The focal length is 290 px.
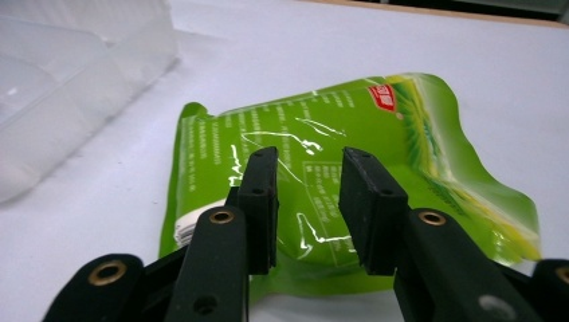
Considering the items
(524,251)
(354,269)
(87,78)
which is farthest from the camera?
(87,78)

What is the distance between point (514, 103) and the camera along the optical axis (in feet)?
0.821

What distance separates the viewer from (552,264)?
58 mm

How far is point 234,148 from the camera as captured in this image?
0.533 feet

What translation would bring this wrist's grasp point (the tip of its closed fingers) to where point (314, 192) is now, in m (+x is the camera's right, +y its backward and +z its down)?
(0.006, -0.028, 0.009)

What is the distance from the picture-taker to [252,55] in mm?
315

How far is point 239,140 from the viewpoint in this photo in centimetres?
16.6

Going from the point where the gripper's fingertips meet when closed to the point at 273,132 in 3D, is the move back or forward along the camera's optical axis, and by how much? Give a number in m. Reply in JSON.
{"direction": "forward", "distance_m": 0.055}

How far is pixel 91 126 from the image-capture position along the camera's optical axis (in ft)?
0.782

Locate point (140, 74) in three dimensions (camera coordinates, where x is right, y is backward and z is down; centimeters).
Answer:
(-13.3, -26.9, -8.0)

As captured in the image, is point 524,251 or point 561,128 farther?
point 561,128

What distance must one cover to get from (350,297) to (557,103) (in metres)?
0.250

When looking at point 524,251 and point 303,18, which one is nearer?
point 524,251

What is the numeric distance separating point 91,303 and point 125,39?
250 millimetres

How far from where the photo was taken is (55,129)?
21.0 centimetres

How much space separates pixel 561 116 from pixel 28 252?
39.9cm

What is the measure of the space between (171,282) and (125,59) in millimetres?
241

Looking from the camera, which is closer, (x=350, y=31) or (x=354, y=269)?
(x=354, y=269)

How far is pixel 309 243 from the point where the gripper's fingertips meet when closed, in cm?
3.5

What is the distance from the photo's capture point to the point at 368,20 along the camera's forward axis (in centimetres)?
35.8

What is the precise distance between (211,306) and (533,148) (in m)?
0.263

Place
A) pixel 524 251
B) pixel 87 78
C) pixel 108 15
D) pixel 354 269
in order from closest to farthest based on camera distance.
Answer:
1. pixel 354 269
2. pixel 524 251
3. pixel 87 78
4. pixel 108 15

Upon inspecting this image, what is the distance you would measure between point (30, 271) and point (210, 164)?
0.127 meters

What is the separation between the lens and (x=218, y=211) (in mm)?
72

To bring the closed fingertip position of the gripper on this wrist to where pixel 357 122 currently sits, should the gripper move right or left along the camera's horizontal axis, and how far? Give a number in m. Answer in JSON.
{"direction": "right", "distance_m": 0.035}

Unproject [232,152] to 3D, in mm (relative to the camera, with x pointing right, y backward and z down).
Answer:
(-28, -161, -5)

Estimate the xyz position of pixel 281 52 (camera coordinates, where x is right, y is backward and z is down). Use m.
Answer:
(-0.003, -0.316, -0.117)
